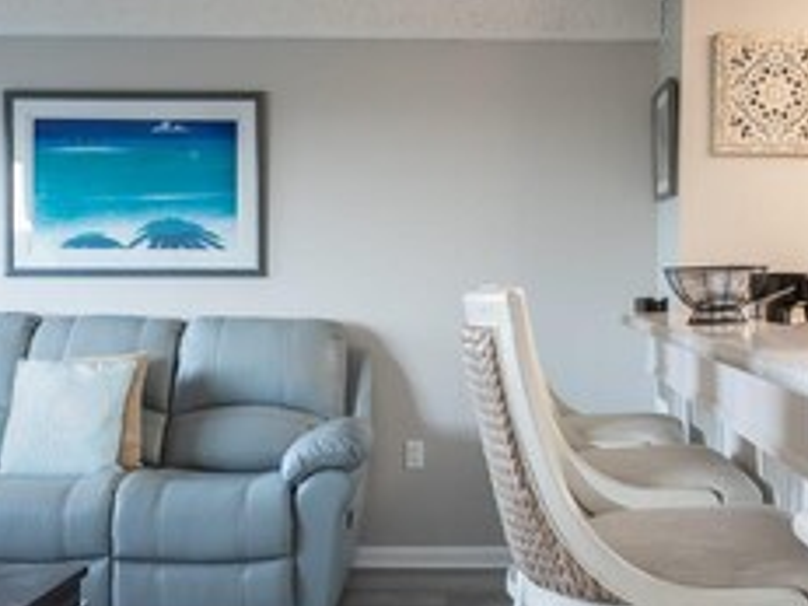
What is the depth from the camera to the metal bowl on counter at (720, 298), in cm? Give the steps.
Edges: (663, 273), (766, 272)
True span parallel to the image plane ≈ 24.2 cm
Apparent span = sqrt((766 - 663)^2 + (273 - 272)^2) = 103 px
Focal length ≈ 1200 px
Depth = focal length * true span / apparent span = 1200 * 24.2 / 103 = 281.9 cm
